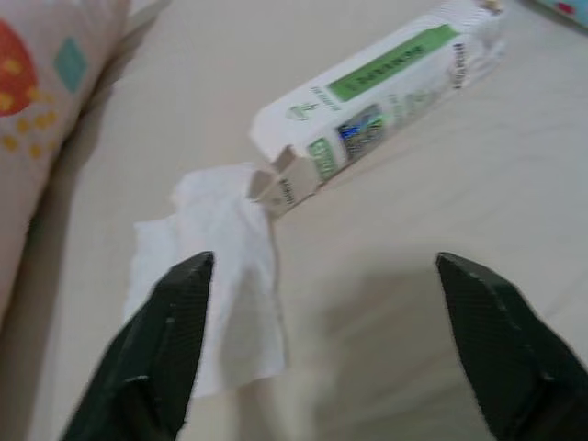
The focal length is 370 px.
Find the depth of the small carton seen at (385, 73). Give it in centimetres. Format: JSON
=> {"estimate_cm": 18.1}
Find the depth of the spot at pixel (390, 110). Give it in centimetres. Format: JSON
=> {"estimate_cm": 18.4}
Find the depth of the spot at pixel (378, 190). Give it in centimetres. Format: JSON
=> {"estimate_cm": 18.2}
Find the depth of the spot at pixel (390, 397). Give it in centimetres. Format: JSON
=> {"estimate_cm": 12.0}
